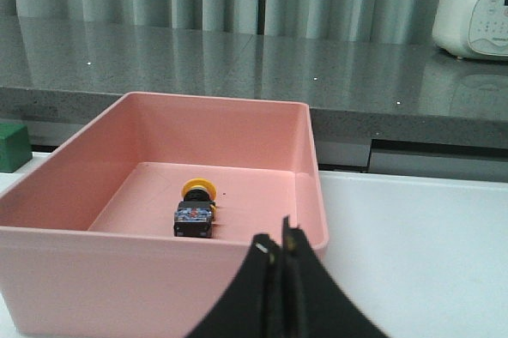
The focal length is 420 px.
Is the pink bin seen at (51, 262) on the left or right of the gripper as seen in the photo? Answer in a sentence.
With the gripper as reference, the pink bin seen at (51, 262) sits to the left.

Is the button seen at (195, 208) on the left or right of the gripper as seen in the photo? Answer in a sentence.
With the gripper as reference, the button seen at (195, 208) sits to the left.

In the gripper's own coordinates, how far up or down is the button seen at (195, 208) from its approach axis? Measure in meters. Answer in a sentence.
The up/down move of the end effector in its own frame that lines it up with the button seen at (195, 208) is 0.140 m down.

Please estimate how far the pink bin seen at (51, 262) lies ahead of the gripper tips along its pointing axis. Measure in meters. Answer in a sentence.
The forward distance from the fingertips along the tool axis to the pink bin seen at (51, 262) is 0.143 m.

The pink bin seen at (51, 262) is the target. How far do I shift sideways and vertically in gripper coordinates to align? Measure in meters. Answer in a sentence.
Aligning the claw with the pink bin seen at (51, 262) in the tool frame takes 0.152 m to the left and 0.101 m down.

